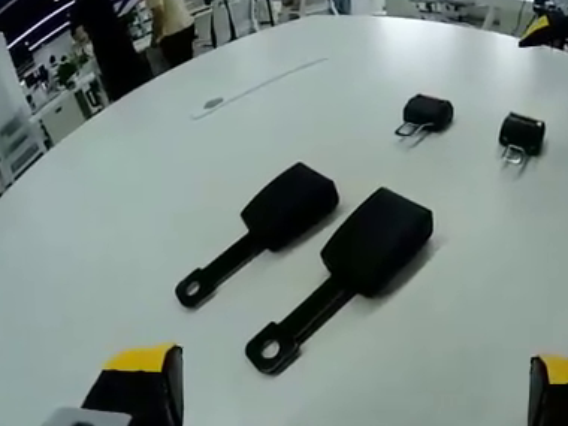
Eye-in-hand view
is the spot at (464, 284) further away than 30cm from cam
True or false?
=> False
